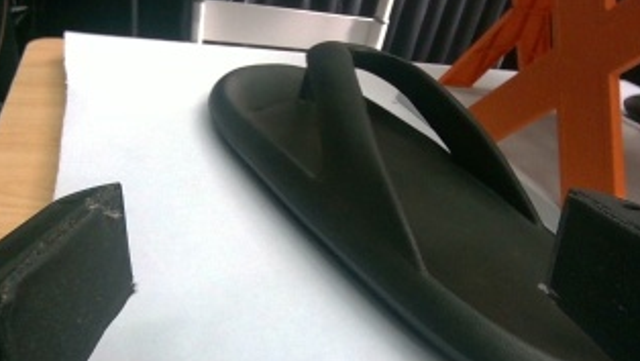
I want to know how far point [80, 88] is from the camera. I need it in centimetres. 28.2 cm
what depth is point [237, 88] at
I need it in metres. 0.282 m
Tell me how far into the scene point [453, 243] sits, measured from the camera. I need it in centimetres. 19.0 cm
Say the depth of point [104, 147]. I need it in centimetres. 23.1 cm
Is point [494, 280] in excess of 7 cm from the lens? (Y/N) Y
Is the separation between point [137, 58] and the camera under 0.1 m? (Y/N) N
